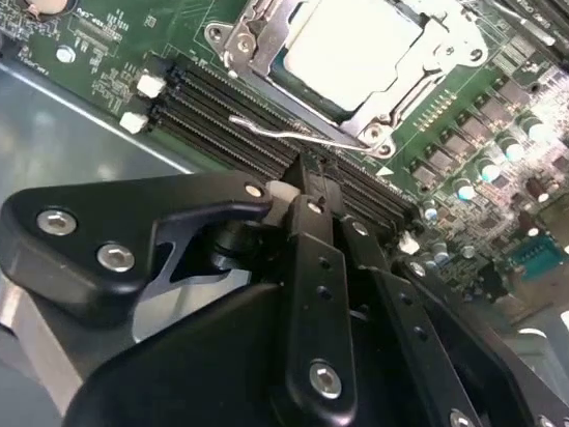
Which of these two is further from the camera: the point at (264, 252), the point at (190, 73)? Reply in plain English.
The point at (190, 73) is the farther one.

How far does the camera sit from the point at (370, 403)? (in millimeters) Reply in plain English.
About 71 mm from the camera.

What distance separates the point at (524, 114) from the camera? (in millimeters) Reply in plain English.
I'd say 182 mm.

am i right that the point at (222, 25) is further from camera than the point at (521, 204)
no

Taking depth into account, what's the distance between the point at (521, 204) and the point at (370, 403)? (in millimeters) Reply in plain English.
The distance is about 181 mm.

